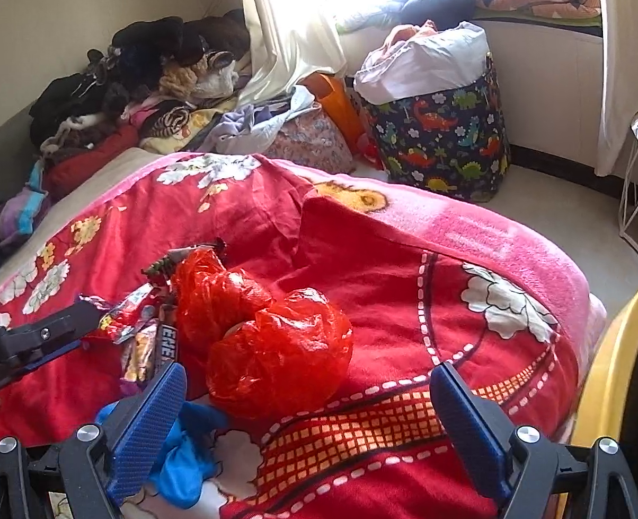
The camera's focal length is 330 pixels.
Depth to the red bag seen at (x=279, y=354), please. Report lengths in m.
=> Maybe 0.141 m.
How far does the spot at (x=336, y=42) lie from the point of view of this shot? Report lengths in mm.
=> It's roughly 1365 mm from the lens.
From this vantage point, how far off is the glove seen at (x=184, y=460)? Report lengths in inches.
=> That's 4.9 in.
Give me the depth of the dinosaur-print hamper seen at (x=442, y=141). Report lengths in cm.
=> I'd say 98.2 cm.
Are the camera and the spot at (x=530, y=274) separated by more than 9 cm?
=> Yes
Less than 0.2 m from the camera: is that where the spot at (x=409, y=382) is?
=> Yes
